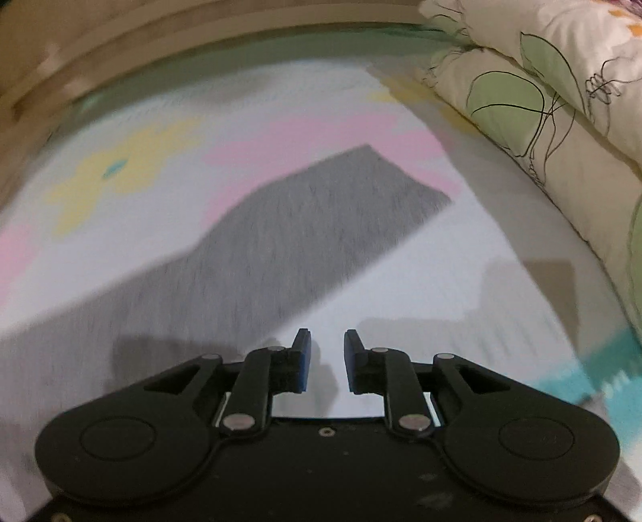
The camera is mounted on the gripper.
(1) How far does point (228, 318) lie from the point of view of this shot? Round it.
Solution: 24 cm
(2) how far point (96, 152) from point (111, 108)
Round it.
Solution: 27 cm
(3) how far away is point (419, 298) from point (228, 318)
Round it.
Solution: 16 cm
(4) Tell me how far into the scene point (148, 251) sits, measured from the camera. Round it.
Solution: 29 cm
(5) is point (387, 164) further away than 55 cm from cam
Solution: Nope
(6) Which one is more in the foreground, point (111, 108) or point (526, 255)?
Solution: Point (526, 255)
